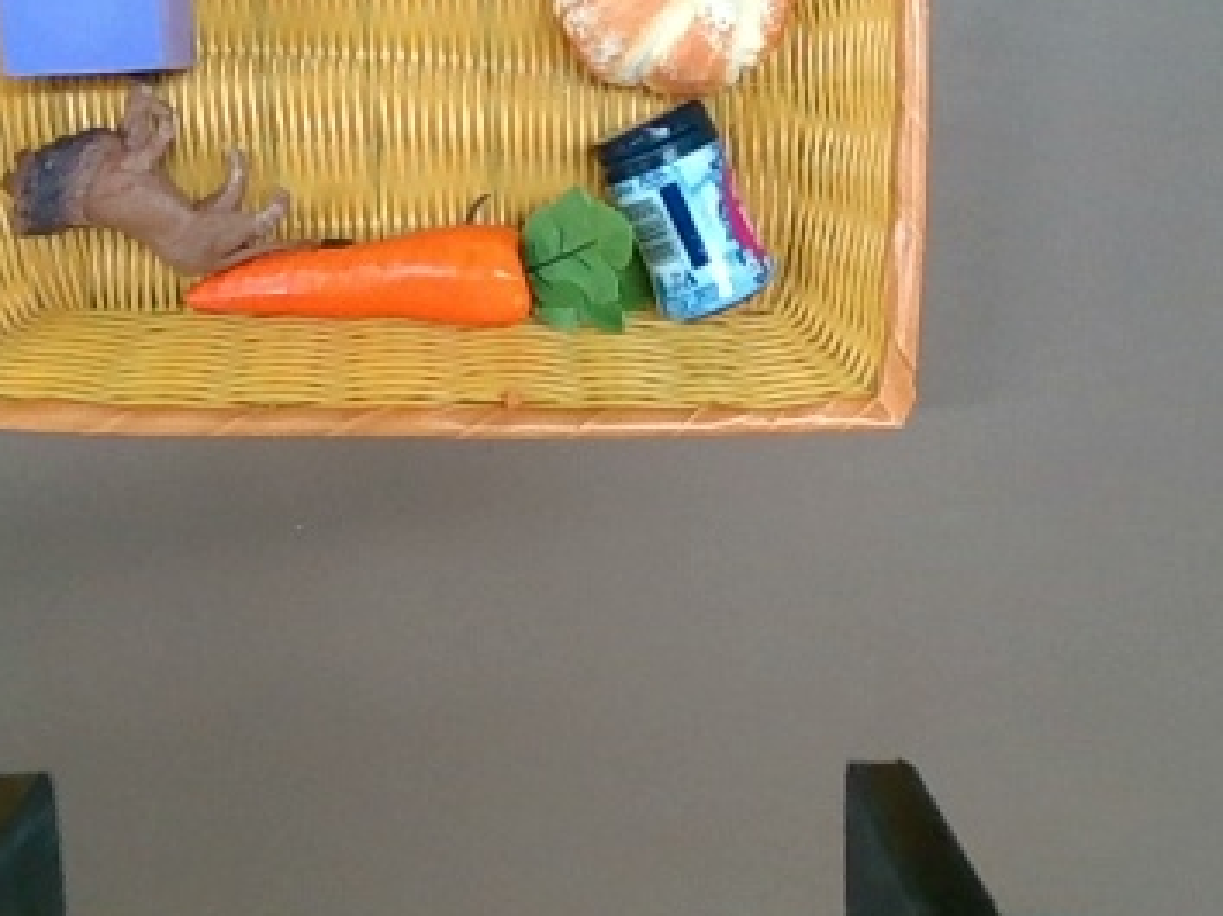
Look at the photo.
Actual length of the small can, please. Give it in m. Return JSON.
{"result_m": 0.076}

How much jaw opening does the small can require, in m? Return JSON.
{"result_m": 0.041}

